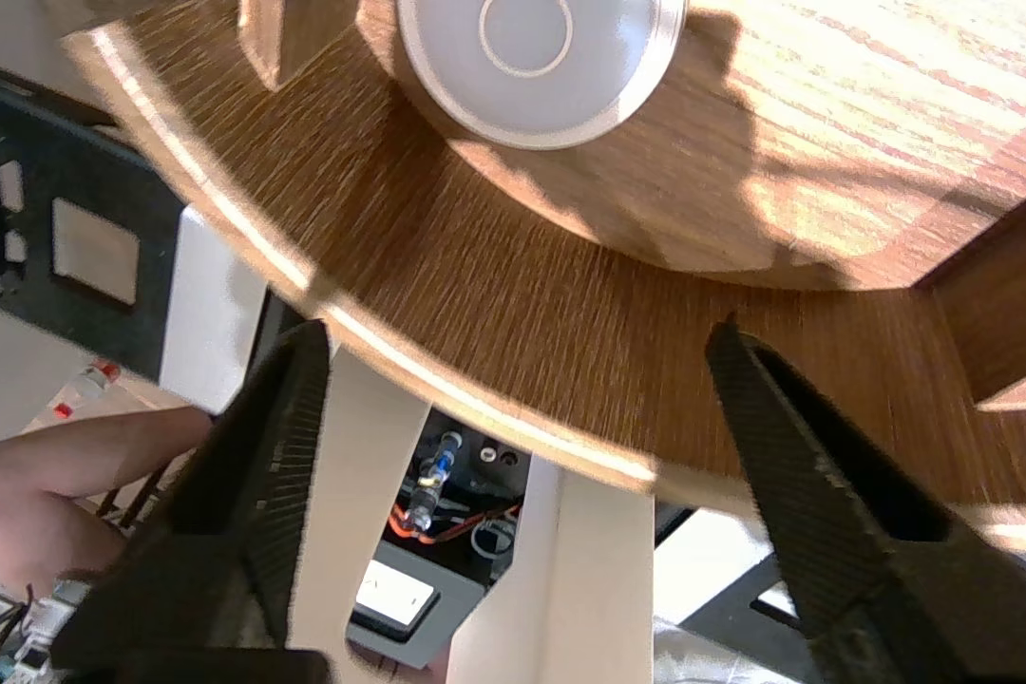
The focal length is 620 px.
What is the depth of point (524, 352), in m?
0.218
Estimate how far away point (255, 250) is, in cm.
18.1
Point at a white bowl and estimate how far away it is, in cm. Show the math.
Position in the image: (538, 69)
Edge pixels: (417, 74), (662, 74)
Span in the image = 662 − 417 = 245 px
Actual span ≈ 6.9 cm
Depth = focal length × actual span / span in the image = 620 × 6.9 / 245 = 17.5 cm
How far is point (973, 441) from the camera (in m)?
0.196
